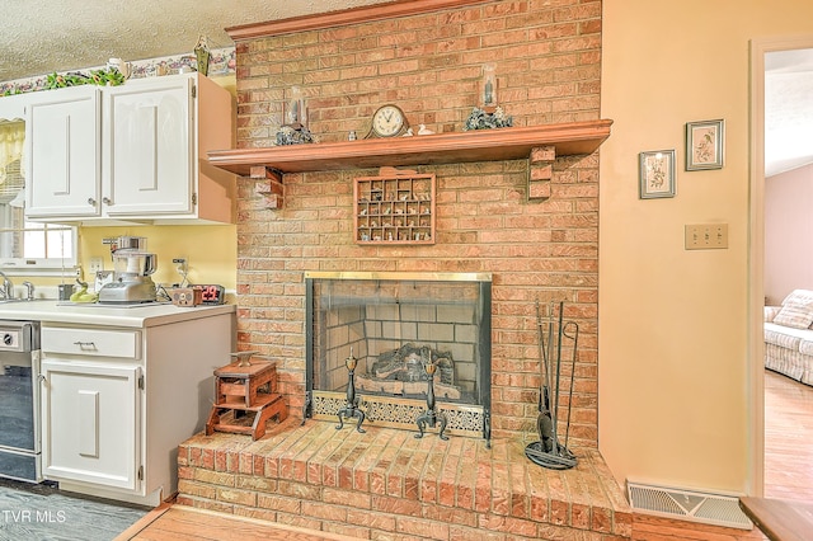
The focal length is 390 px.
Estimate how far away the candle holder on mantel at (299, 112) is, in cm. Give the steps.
Edges: (296, 86), (296, 144)
Physical size ~ 30.2 cm
Size in the image = 144 - 86 = 58 px
Depth = focal length * physical size / size in the image = 390 * 30.2 / 58 = 203.1 cm
